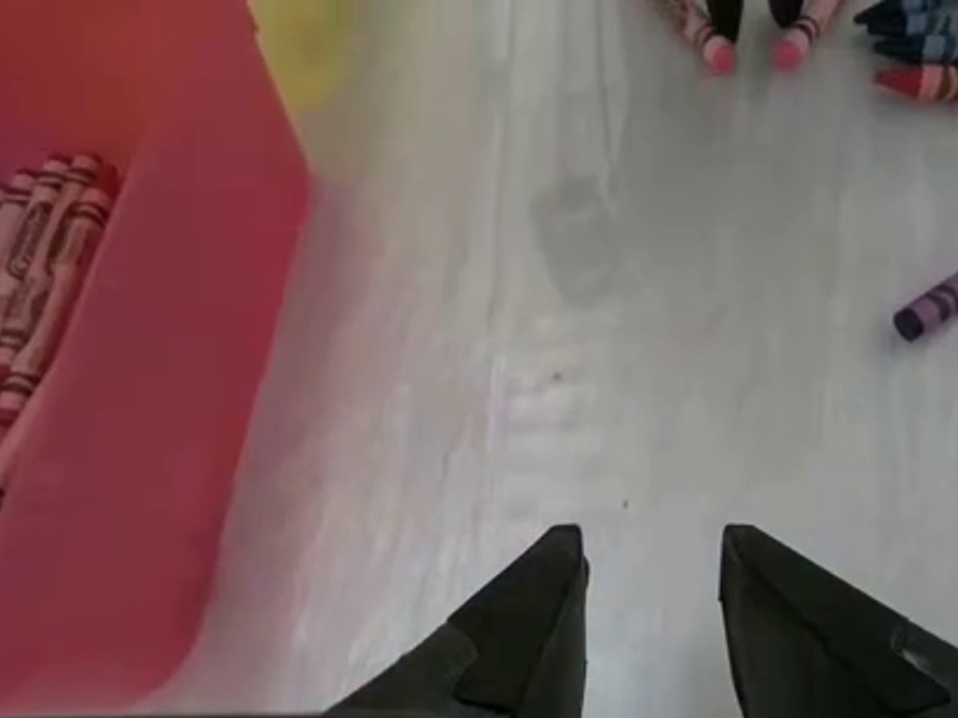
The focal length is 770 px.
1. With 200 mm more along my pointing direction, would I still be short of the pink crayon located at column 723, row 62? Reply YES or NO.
NO
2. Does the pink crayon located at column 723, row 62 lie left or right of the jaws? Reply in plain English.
In this image, the pink crayon located at column 723, row 62 sits on the gripper's right.
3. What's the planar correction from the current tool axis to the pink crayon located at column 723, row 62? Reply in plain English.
The alignment correction needed for the pink crayon located at column 723, row 62 in gripper coordinates is 34 mm right and 84 mm up.
